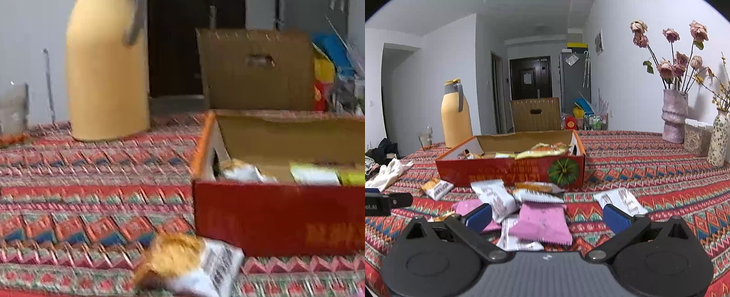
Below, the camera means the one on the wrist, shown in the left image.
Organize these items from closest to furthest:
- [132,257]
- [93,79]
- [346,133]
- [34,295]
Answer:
[34,295], [132,257], [346,133], [93,79]

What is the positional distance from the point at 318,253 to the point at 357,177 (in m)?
0.142

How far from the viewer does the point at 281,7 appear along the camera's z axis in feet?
9.705

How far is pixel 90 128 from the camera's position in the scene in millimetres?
666

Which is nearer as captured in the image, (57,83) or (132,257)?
(132,257)

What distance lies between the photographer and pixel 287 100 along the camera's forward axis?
1292mm

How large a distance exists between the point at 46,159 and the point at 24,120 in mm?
142

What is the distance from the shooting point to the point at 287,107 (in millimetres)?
1297

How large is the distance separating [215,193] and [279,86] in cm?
105.6

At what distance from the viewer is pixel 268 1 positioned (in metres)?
4.582

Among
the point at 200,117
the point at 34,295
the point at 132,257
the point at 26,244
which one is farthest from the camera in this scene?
the point at 200,117

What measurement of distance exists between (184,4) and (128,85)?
4.383 meters

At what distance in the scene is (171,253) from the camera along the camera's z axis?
11.26 inches

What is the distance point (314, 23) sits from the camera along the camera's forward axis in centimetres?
294.7

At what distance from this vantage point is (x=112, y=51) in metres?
0.629

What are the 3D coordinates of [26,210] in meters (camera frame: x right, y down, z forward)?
(-0.179, 0.063, 0.429)

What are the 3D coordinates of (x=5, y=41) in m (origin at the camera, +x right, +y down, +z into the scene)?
(-1.344, -0.845, 2.761)

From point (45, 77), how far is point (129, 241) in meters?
2.732

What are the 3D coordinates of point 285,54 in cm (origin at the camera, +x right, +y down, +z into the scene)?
(33.0, -32.0, 128.6)

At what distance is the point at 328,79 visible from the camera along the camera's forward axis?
250.8 cm

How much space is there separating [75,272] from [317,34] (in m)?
3.035

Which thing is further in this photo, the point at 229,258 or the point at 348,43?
the point at 348,43

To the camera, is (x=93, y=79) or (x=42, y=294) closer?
(x=42, y=294)
